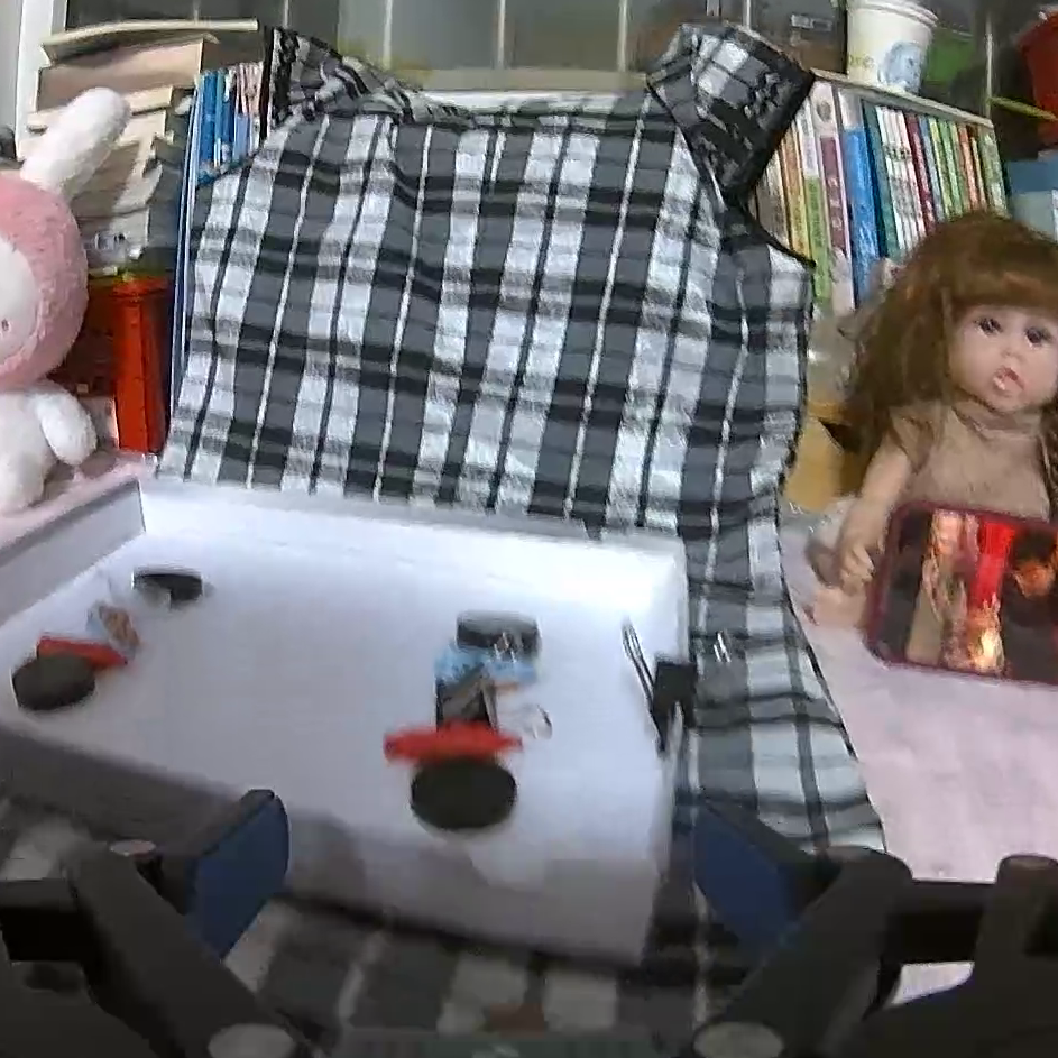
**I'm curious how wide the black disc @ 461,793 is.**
0.033 metres

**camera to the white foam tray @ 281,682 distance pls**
0.317 metres

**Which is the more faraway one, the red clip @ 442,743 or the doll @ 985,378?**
The doll

